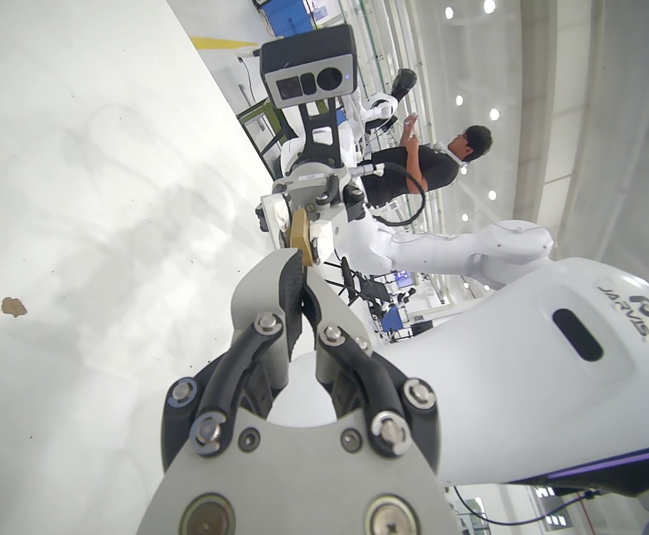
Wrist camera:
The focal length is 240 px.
what's the real distance point [63, 176] to point [310, 496]
27.6 cm.
How far from the camera would you say point [310, 496] is?
4.9 cm.
Compare the depth of point [244, 349] and point [63, 176]; which is closer to the camera?
Point [244, 349].
Depth-wise, point [499, 103] or point [404, 90]: which comes first?
Point [404, 90].
farther from camera: point [525, 283] or point [240, 106]?
Point [240, 106].
Find the real distance, not the image one, between point [525, 283] and point [244, 349].
43.3 cm.
